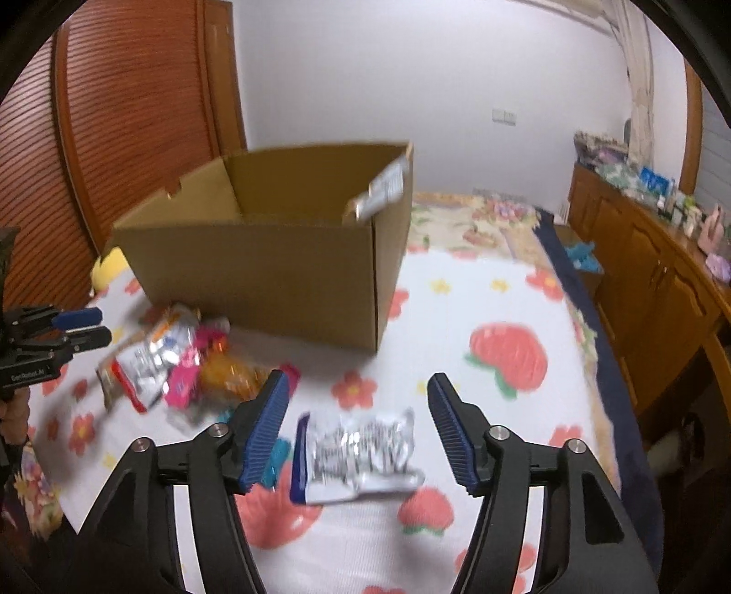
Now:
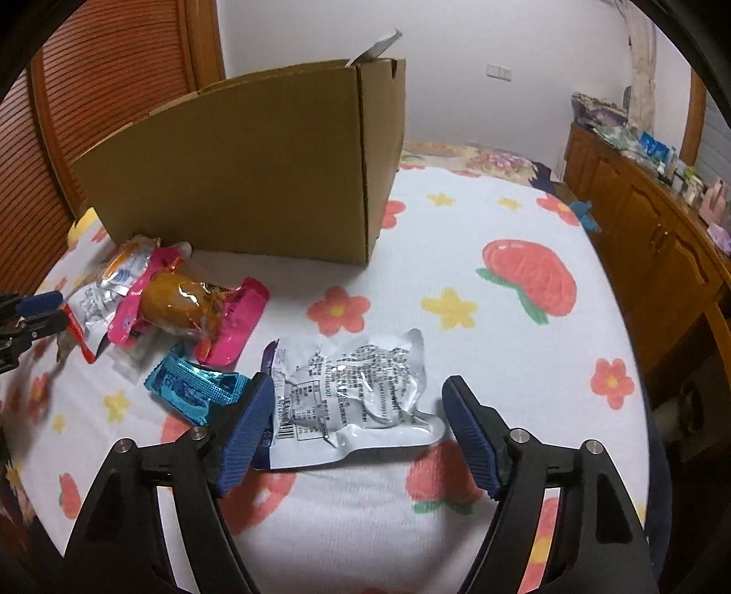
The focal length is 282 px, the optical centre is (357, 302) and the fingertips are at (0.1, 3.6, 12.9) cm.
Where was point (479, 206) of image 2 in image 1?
[473, 290]
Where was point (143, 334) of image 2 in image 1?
[197, 400]
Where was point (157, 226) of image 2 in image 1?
[196, 300]
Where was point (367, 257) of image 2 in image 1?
[376, 347]
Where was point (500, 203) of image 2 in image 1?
[491, 286]
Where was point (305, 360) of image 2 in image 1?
[331, 430]
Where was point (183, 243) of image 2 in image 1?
[222, 319]
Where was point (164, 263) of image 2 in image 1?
[210, 340]
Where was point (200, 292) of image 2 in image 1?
[250, 376]
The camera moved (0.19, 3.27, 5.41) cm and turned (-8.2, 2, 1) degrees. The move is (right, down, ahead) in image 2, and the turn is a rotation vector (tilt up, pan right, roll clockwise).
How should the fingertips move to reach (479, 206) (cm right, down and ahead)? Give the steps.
Match in image 1: (473, 290)
Lens distortion: too large to triangulate
Depth by eye ~ 22.8 cm
Right of the camera ~ 11.1 cm
Down from the camera ~ -8.8 cm
From the fingertips = (right, down, depth) - fingertips = (11.1, -8.8, 22.8) - (0.1, 3.6, 12.9) = (11.0, -12.4, 9.9) cm
If I closed now, would that point be between the fingertips? no
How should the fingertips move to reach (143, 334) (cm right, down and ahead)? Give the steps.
Match in image 1: (197, 400)
Lens distortion: too large to triangulate
Depth by eye ~ 14.3 cm
Right of the camera ~ -13.9 cm
Down from the camera ~ 2.1 cm
From the fingertips = (right, down, depth) - fingertips = (-13.9, 2.1, 14.3) - (0.1, 3.6, 12.9) = (-14.0, -1.5, 1.4) cm
If I closed now, would that point be between the fingertips? no
